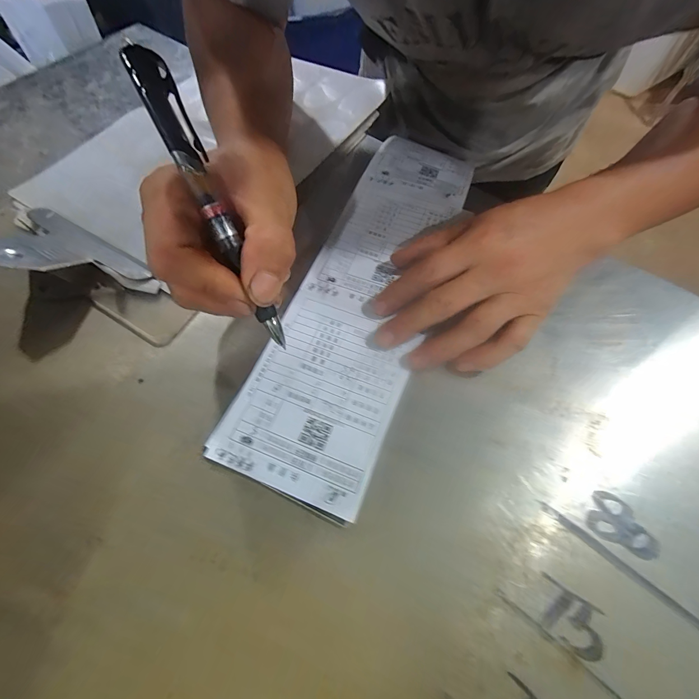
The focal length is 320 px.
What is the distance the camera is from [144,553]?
16.8 cm

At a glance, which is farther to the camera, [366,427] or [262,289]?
[366,427]

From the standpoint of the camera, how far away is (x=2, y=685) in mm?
150

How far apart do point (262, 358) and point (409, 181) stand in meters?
0.203

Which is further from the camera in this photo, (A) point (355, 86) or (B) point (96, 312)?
(A) point (355, 86)

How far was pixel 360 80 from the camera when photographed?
1.164 feet

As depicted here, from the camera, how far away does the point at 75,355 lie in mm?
223

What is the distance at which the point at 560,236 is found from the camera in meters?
0.205

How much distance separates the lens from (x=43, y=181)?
29.3 centimetres

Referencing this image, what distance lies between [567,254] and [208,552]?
27.7 cm

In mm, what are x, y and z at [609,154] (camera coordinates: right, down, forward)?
(1319, -992, 1621)

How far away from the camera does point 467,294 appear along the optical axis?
0.191 m

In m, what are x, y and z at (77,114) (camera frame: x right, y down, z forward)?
(-0.303, -0.261, 0.355)

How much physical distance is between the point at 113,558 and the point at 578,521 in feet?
0.815

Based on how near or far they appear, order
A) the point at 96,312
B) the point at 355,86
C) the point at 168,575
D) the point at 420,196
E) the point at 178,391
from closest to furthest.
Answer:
the point at 168,575
the point at 178,391
the point at 96,312
the point at 420,196
the point at 355,86

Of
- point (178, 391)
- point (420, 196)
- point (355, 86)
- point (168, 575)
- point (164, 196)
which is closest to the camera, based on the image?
point (164, 196)

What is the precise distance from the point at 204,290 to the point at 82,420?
0.137m

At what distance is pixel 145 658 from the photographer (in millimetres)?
151

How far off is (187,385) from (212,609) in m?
0.125

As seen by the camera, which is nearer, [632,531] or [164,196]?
[164,196]

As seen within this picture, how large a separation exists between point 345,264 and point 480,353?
120 millimetres

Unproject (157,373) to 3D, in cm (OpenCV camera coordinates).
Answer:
(-12.9, 1.6, 21.4)

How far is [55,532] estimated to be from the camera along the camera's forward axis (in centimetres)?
17.8
